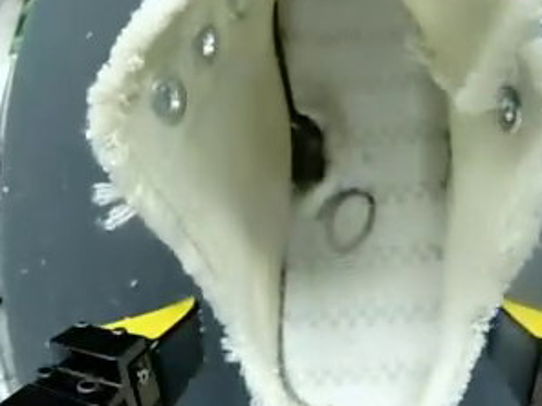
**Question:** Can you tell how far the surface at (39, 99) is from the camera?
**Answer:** 188 mm

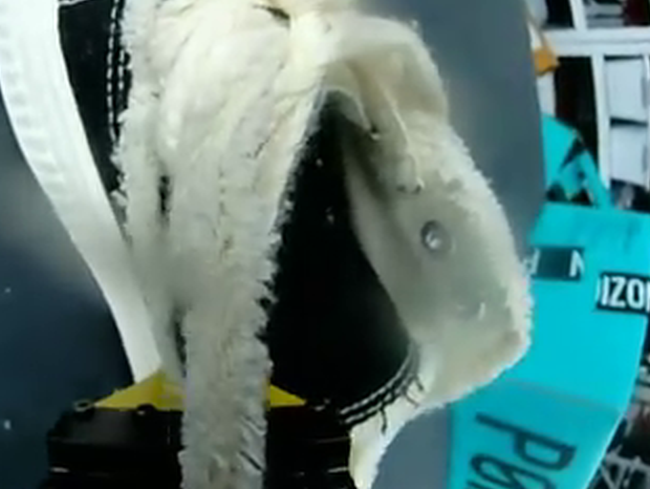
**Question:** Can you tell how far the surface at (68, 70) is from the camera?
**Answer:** 86 mm

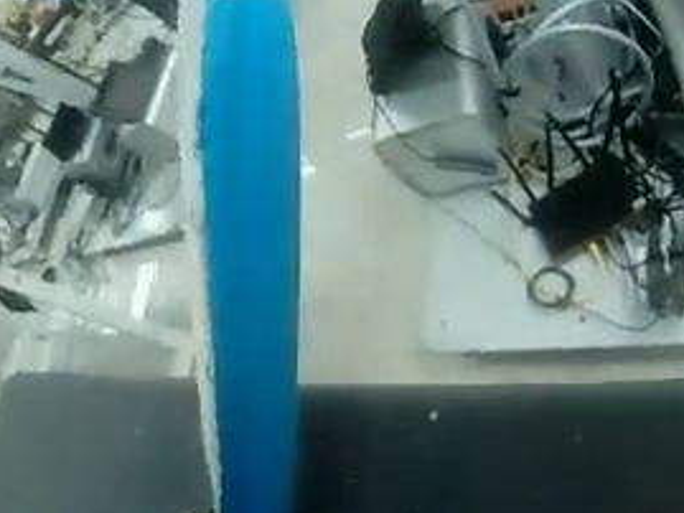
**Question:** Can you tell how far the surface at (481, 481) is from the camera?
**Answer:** 198 mm

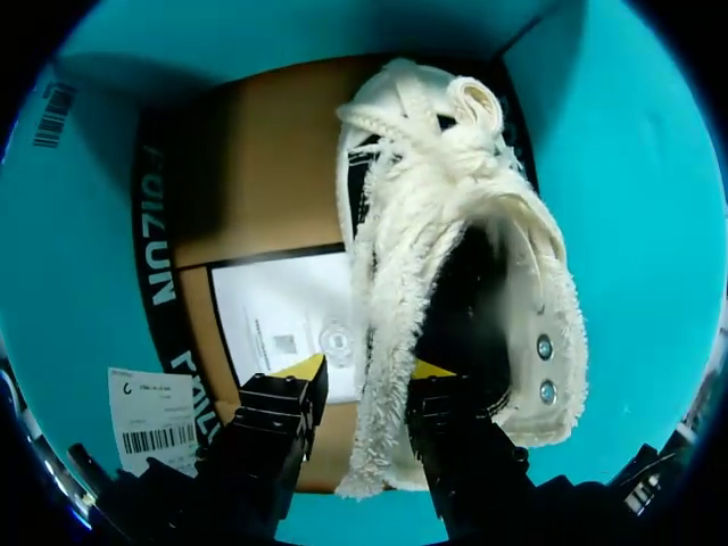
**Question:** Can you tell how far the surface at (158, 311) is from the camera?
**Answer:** 115 mm

